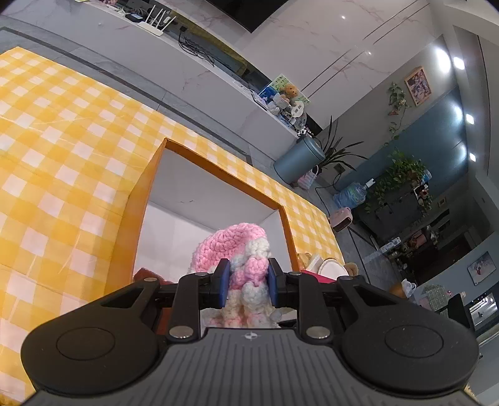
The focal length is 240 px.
Query: The grey bin at column 305, row 154 wider than 4 in? Write 1 for yes and 0 for no.
Result: 1
Query: From the viewpoint of the camera, is the dark television to the right or left of the yellow cloth at column 78, row 143?
Result: right
Query: Measured against the grey bin at column 305, row 154, does the yellow cloth at column 78, row 143 sit left or right in the frame?
Result: left
Query: Assuming the yellow cloth at column 78, row 143 stays put, should the dark television be carried down or up in the picture to reach it?
Result: down
Query: The grey bin at column 305, row 154 won't move. To reach it, does the dark television go up or down in the image?
Result: down
Query: Which way, closer to the camera or farther from it, must the dark television be carried to arrive at the grey bin at column 305, row 154?
Result: farther
Query: To get the grey bin at column 305, row 154 over to the yellow cloth at column 78, row 143, would it have to move closer to the camera or farther from the camera?
Result: closer
